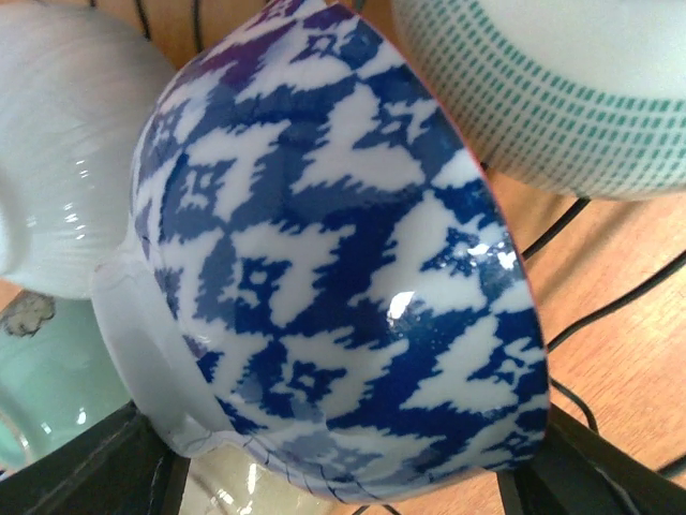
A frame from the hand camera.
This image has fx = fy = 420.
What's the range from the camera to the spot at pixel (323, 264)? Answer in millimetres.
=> The estimated depth of the spot at pixel (323, 264) from the camera is 53 mm.
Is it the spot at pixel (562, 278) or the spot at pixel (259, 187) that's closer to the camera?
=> Comparing the spot at pixel (562, 278) with the spot at pixel (259, 187), the nearer to the camera is the spot at pixel (259, 187).
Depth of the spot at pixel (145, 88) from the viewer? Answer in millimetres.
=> Seen from the camera, the spot at pixel (145, 88) lies at a depth of 148 mm.
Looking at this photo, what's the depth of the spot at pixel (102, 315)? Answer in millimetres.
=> The picture puts the spot at pixel (102, 315) at a depth of 71 mm.
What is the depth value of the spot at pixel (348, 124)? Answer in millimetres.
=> The scene depth at the spot at pixel (348, 124) is 54 mm.
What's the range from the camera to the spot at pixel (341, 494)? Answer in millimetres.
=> The distance from the camera to the spot at pixel (341, 494) is 71 mm.
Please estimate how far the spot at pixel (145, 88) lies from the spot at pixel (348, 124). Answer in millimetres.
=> The real-world distance between the spot at pixel (145, 88) and the spot at pixel (348, 124) is approximately 125 mm.
